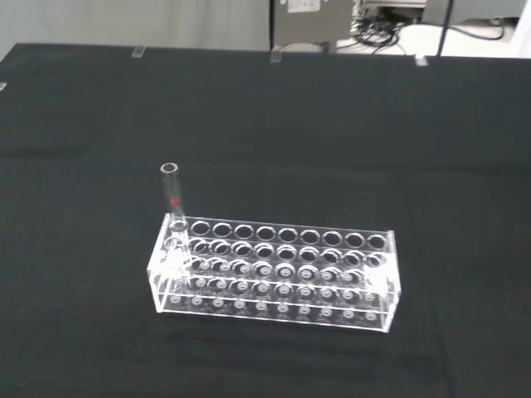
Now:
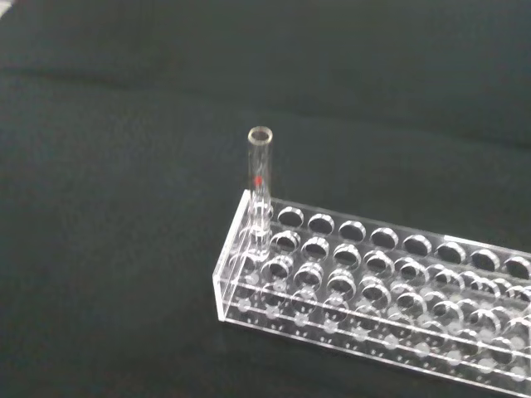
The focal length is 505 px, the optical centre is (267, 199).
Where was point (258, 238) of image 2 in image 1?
[180, 244]
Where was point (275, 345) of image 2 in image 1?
[203, 322]
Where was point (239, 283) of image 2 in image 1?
[169, 277]
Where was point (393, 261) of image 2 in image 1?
[282, 251]
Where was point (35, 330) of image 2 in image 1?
[14, 339]
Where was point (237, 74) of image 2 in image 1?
[157, 138]
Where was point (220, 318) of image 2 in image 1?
[158, 310]
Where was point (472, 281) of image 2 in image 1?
[338, 256]
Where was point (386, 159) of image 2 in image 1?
[275, 185]
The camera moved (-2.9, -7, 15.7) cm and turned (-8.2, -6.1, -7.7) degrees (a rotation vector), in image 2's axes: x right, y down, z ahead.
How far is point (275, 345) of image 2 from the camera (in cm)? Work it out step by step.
Match in image 1: (203, 322)
Lens distortion: small
Without the rotation = (203, 322) rotated by (8.2, 6.1, 7.7) degrees = (247, 241)
Parallax in y = 241 − 345 = -104 px
Pixels from centre = 241 − 199 = 42 px
Depth = (focal length × move down − pixels from centre × move ahead) ÷ parallax = (505 × (-7) − 42 × 15.7) ÷ (-104) = (-3535 − 659.4) ÷ (-104) = -4194.4 ÷ (-104) = 40.3 cm
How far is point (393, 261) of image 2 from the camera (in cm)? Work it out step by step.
Match in image 1: (282, 251)
Lens distortion: small
Without the rotation = (282, 251) rotated by (8.2, 6.1, 7.7) degrees = (334, 184)
Parallax in y = 184 − 261 = -77 px
Pixels from centre = 184 − 199 = -15 px
Depth = (focal length × move down − pixels from centre × move ahead) ÷ parallax = (505 × (-7) − (-15) × 15.7) ÷ (-77) = (-3535 − (-235.5)) ÷ (-77) = -3299.5 ÷ (-77) = 42.9 cm
